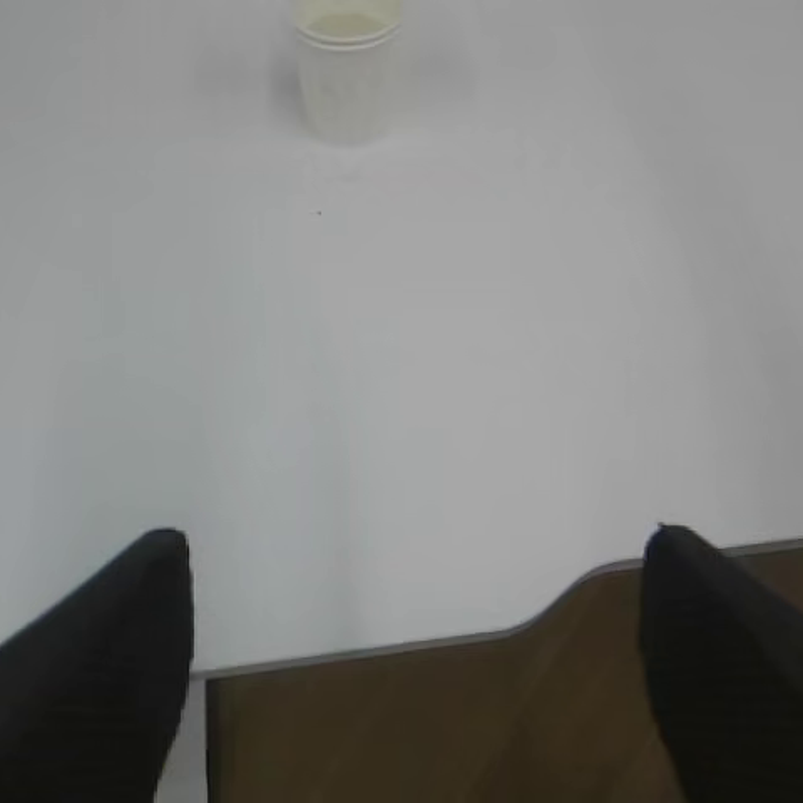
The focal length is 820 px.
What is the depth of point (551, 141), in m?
0.539
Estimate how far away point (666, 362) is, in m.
0.454
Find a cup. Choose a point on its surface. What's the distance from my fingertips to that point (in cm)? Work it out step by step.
Where the fingertips would meet: at (418, 590), depth: about 12.0 cm
Cup: at (347, 76), depth: about 48.0 cm
Ahead = object depth - fingertip depth = 48.0 - 12.0 = 36.0 cm
Right of the fingertips: about -3.5 cm
Down from the fingertips: about -20.5 cm
Straight-line distance = sqrt(ahead^2 + right^2 + down^2) = sqrt(36.0^2 + (-3.5)^2 + (-20.5)^2) = 41.6 cm
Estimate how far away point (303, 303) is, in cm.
46.6
